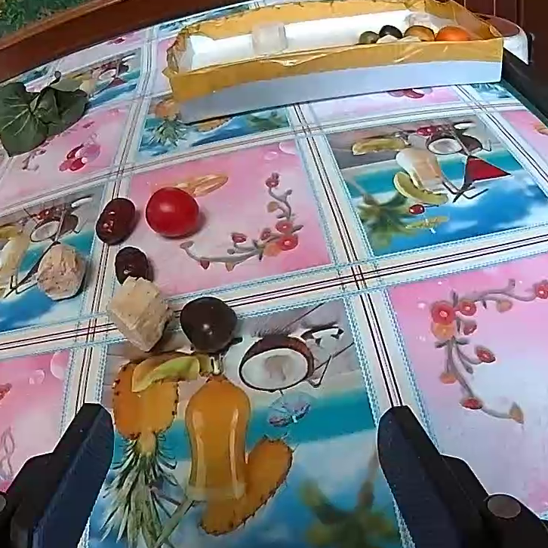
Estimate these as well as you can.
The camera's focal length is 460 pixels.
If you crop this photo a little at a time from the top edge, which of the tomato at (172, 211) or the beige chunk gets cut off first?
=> the tomato
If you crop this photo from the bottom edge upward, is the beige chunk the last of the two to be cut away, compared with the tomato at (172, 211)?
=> no
